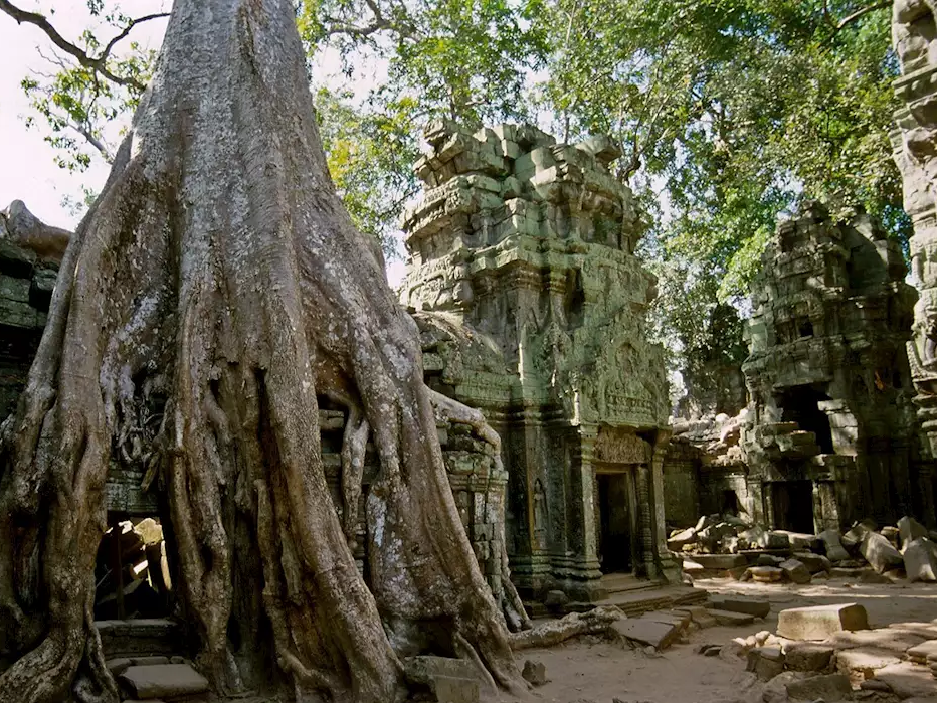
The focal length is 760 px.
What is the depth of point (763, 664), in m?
5.578
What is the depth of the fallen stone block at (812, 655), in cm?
539.8
